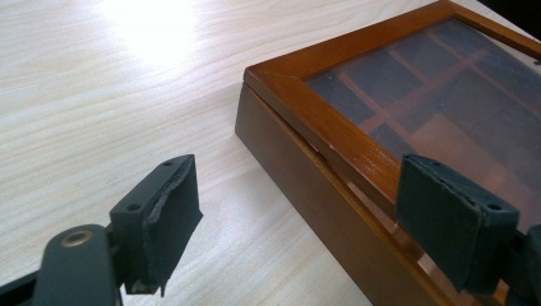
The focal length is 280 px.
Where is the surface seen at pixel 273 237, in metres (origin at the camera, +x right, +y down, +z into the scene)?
(0.003, 0.053, 0.172)

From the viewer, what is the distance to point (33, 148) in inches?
6.71

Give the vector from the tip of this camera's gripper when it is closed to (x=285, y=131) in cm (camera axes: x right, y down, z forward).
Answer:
(-0.1, -1.9, 4.9)

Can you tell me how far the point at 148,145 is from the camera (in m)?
0.188

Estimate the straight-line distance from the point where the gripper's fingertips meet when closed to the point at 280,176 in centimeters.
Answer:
7.3

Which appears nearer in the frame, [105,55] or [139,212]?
[139,212]

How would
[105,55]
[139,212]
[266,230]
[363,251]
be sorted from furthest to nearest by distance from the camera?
1. [105,55]
2. [266,230]
3. [363,251]
4. [139,212]

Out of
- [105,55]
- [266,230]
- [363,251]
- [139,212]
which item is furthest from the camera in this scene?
[105,55]

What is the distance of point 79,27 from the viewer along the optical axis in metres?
0.235

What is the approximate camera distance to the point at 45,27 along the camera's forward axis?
0.743 ft

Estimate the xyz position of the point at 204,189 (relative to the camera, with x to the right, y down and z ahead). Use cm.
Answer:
(-4.2, 2.4, 18.0)

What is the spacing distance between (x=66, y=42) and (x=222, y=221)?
7.71 inches

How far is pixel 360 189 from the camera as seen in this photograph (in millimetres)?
128

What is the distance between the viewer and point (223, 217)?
17.3cm

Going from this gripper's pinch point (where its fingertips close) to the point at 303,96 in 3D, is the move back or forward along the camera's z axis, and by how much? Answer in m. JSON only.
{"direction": "forward", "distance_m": 0.051}

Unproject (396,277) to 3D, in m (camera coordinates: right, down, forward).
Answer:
(0.058, 0.057, 0.125)

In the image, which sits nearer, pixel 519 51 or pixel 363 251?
pixel 363 251

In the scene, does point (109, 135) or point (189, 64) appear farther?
point (189, 64)

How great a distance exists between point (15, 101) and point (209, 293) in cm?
18.1

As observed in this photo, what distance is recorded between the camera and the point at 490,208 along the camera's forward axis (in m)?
0.062

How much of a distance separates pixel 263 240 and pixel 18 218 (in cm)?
13.5

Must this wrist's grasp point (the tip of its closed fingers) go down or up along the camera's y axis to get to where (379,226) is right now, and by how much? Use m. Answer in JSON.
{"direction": "down", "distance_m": 0.027}

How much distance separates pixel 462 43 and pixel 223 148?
0.834 ft

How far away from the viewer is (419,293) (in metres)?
0.113

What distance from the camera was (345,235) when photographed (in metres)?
0.154

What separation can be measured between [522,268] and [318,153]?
101 mm

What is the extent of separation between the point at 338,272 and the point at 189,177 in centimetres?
12.6
